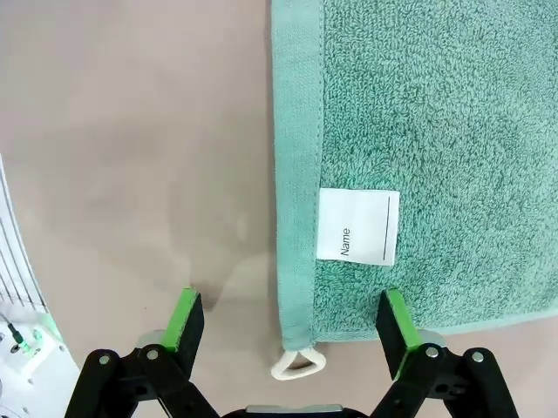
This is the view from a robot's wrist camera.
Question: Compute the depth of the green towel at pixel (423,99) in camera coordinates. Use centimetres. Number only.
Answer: 10.6

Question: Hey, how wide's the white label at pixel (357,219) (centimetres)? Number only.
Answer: 3.3

